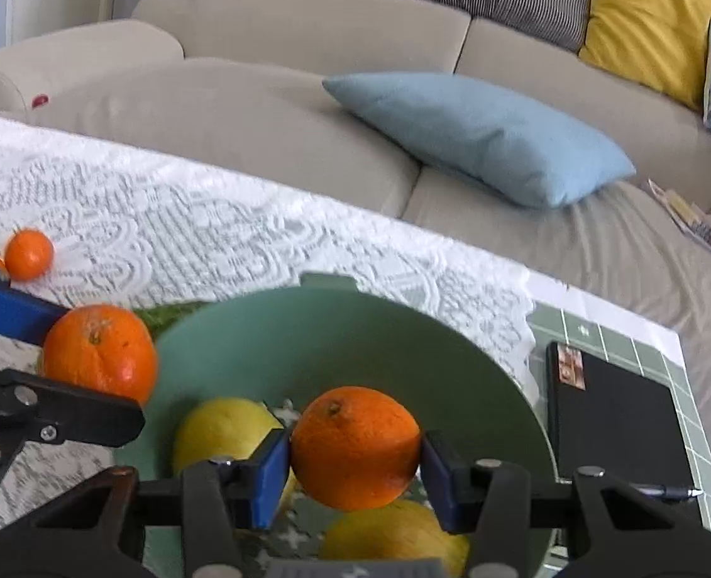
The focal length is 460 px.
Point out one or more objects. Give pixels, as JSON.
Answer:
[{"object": "lace tablecloth", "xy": [163, 221]}]

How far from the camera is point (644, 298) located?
1.864 ft

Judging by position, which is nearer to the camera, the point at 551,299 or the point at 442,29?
the point at 551,299

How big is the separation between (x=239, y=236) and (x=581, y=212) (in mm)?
532

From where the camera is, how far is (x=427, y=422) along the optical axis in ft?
0.88

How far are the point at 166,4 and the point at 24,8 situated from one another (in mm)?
1531

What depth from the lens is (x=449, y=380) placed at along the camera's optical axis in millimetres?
258

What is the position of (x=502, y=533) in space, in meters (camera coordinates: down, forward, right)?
(0.039, 0.066, 0.024)

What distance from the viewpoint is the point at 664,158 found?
1.04 m

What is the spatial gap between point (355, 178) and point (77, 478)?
0.52m

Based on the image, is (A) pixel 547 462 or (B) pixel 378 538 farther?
(A) pixel 547 462

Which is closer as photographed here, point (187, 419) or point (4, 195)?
point (187, 419)

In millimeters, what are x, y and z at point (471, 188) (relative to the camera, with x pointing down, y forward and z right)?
(-149, 666, 168)

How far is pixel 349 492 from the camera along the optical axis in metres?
0.13

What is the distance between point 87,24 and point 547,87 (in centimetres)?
280.2

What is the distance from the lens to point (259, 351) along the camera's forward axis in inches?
10.23

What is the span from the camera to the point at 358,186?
0.62 metres

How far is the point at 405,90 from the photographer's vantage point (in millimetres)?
702
